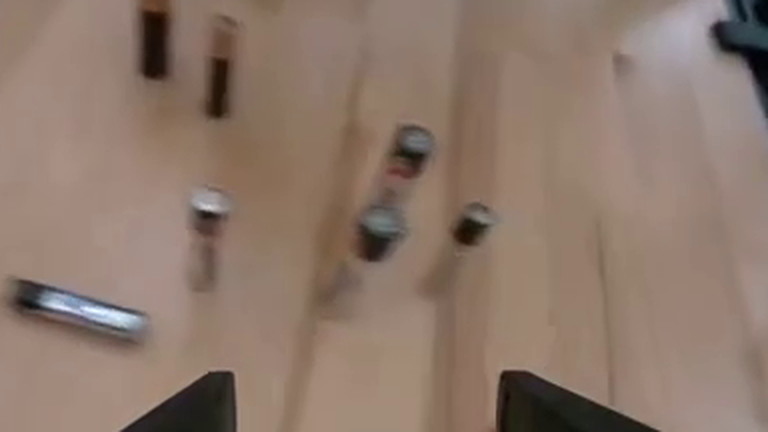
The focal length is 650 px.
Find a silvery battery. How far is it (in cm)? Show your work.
Position in the image: (49, 303)
Opposite edges: (14, 292), (147, 330)
Size in pixels = sqrt((147 - 14)**2 + (330 - 292)**2) = 138 px
Real size ~ 4.3 cm
Distance = focal length * real size / size in pixels = 650 * 4.3 / 138 = 20.3 cm
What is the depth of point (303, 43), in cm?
31.6
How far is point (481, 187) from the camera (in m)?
0.29
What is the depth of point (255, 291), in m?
0.23
